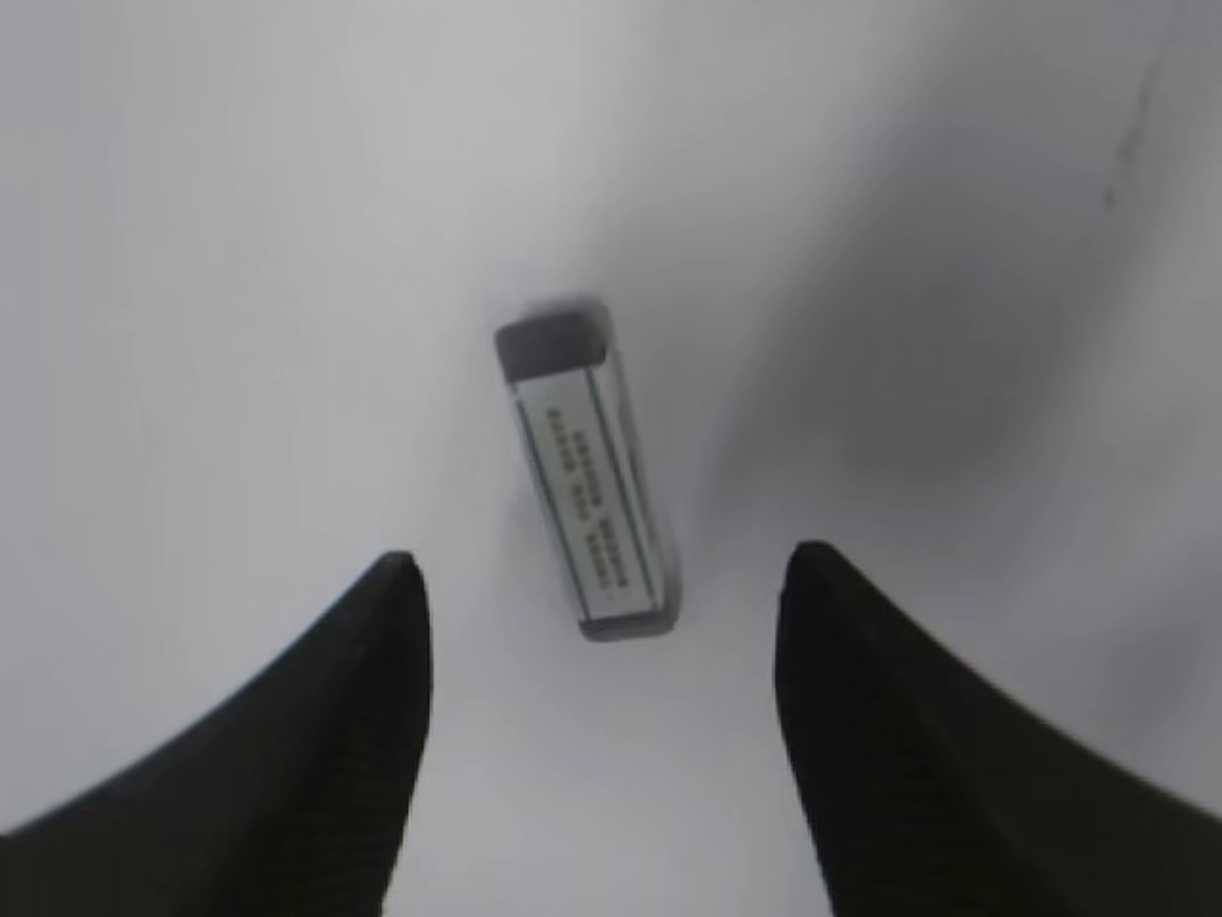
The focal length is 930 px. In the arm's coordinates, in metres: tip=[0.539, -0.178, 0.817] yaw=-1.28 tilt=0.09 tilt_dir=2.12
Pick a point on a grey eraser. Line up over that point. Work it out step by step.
Grey eraser: at (583, 480)
Spot straight below the gripper: (618, 504)
Error right in the image ≈ -0.005 m
Error up in the image ≈ 0.004 m
Image right, in the arm's axes = (cos(yaw), sin(yaw)) = (cos(-1.28), sin(-1.28)) = (0.287, -0.958)
Image up, in the arm's axes = (-sin(yaw), cos(yaw)) = (0.958, 0.287)
Move = error right * image right + error up * image up = -0.005 * (0.287, -0.958) + 0.004 * (0.958, 0.287) = (0.002, 0.006) m
New position = tip + move = (0.539, -0.178) + (0.002, 0.006) = (0.541, -0.172) m
Distance to move = sqrt(0.002^2 + 0.006^2) = 0.006 m
Already lined up (within 0.02 m)? 0.006 < 0.02, so yes
